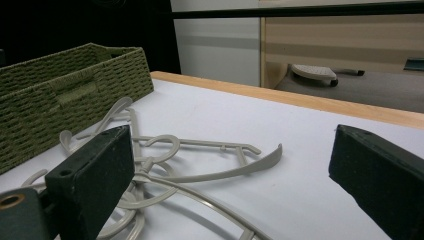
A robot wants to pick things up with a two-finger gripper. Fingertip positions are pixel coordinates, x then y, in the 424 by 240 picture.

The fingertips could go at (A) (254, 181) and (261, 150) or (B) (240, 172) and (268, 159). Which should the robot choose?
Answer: A

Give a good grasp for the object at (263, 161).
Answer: [[255, 158], [268, 169]]

